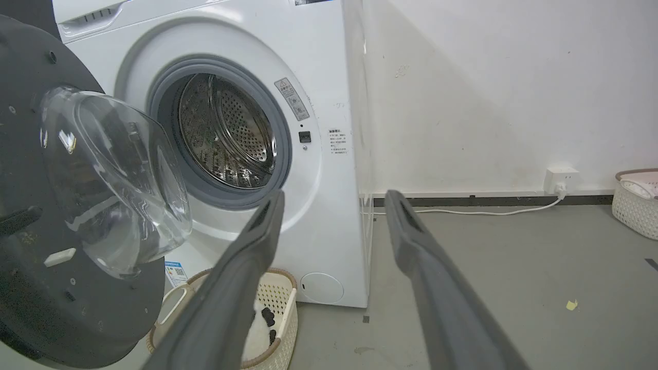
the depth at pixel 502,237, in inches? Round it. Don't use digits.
thirty-three inches

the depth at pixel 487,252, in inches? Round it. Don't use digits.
thirty-one inches

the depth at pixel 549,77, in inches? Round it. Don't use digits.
thirty-one inches

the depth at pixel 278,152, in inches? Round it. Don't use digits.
twenty inches

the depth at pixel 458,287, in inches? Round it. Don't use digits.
three inches

